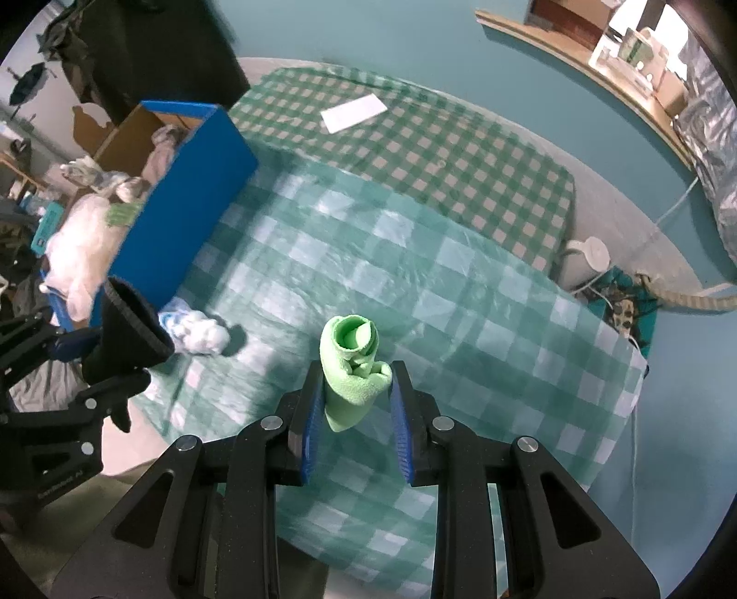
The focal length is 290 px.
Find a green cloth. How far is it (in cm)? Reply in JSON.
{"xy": [357, 379], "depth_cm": 9.9}
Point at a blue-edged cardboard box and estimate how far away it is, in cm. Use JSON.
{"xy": [213, 163], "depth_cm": 25.3}
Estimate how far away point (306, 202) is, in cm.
30.3
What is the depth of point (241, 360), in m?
0.27
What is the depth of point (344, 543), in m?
0.22
